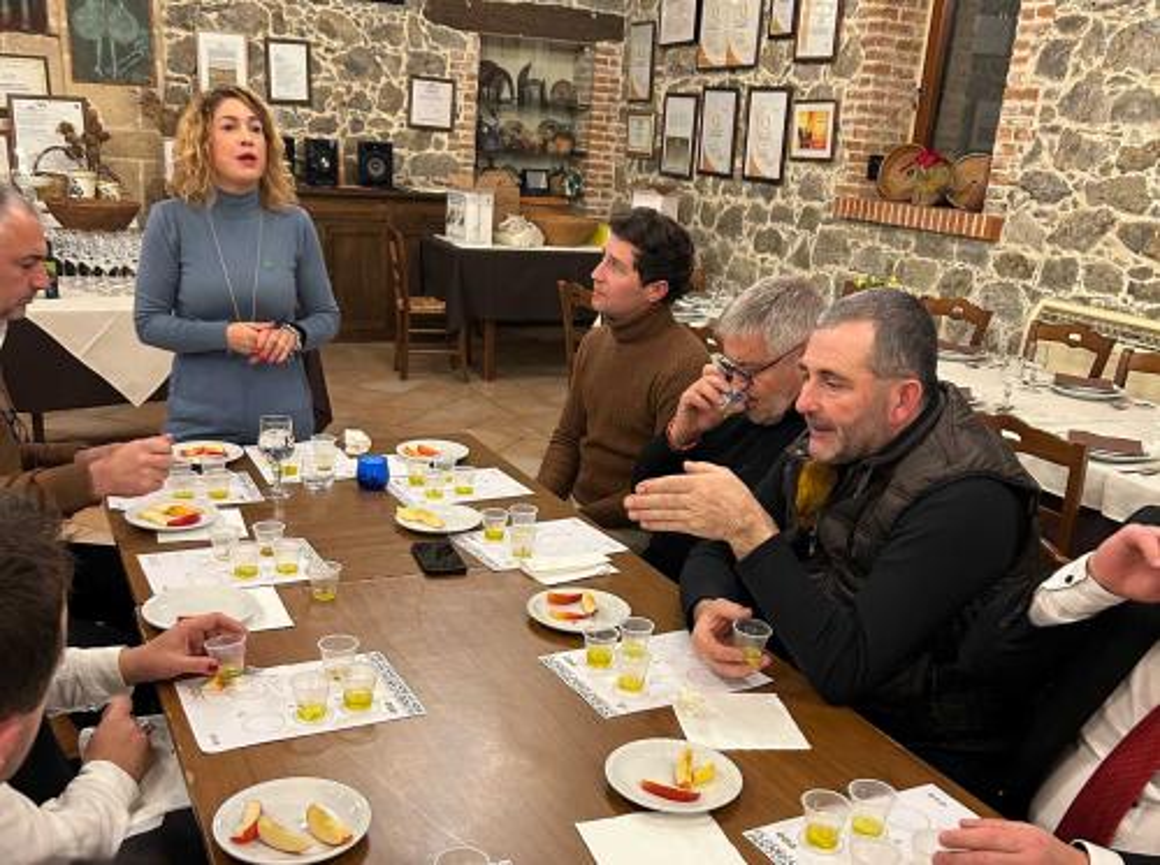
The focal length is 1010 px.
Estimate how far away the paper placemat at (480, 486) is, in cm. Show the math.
Edges: (389, 478), (531, 494)
Actual size ≈ 35.2 cm
Size in the image = √((531 - 389)² + (494 - 478)²) = 143 px
Distance from the camera = focal length · actual size / size in the image = 1010 · 35.2 / 143 = 248.6 cm
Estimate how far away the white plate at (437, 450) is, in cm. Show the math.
Edges: (396, 448), (469, 451)
Actual size ≈ 20.0 cm
Size in the image = √((469 - 396)² + (451 - 448)²) = 73 px
Distance from the camera = focal length · actual size / size in the image = 1010 · 20.0 / 73 = 276.7 cm
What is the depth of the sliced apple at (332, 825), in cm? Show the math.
Edges: (308, 806), (349, 842)
Actual size ≈ 6.6 cm
Size in the image = √((349 - 308)² + (842 - 806)²) = 55 px
Distance from the camera = focal length · actual size / size in the image = 1010 · 6.6 / 55 = 121.2 cm
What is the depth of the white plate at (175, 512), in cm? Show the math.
Edges: (123, 515), (216, 515)
Actual size ≈ 19.8 cm
Size in the image = 216 - 123 = 93 px
Distance from the camera = focal length · actual size / size in the image = 1010 · 19.8 / 93 = 215.0 cm
